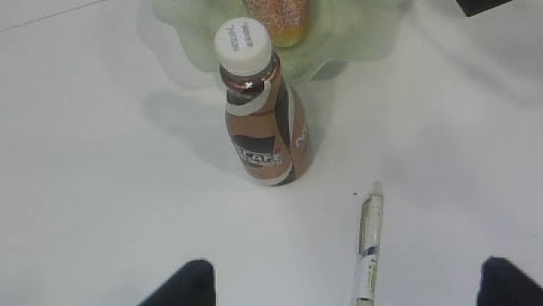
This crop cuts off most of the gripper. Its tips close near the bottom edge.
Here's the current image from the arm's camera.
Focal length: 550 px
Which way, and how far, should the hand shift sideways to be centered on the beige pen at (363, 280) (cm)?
1.7 to the right
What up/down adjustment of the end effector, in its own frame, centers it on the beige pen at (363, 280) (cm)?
16.2 down
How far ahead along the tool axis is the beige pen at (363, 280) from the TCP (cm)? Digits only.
24.7
